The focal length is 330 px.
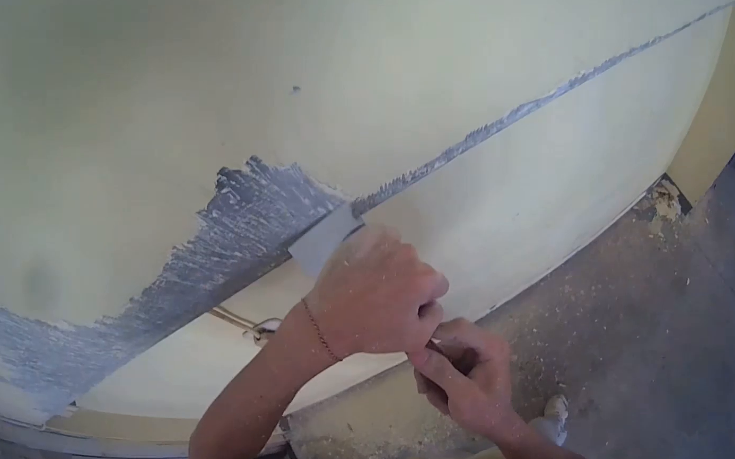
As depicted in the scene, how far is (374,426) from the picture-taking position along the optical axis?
1313mm

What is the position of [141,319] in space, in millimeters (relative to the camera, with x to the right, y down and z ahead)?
(-226, 90, 261)

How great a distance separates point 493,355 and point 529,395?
124.3 centimetres

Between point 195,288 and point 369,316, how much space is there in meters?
0.161

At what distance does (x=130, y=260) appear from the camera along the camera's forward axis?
0.684 ft

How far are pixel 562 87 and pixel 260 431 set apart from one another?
422mm

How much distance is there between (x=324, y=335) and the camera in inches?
8.53

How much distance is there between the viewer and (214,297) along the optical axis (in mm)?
281

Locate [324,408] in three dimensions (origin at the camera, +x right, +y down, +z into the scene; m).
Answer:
(-0.210, 0.863, 1.402)

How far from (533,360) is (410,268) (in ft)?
4.259

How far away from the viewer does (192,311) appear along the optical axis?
0.285m

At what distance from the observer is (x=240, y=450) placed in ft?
0.784

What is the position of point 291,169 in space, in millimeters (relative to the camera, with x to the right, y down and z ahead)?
(-50, -39, 208)

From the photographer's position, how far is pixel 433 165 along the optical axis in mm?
264

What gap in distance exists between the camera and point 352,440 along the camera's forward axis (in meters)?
1.333

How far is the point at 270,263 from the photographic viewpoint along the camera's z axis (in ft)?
0.907
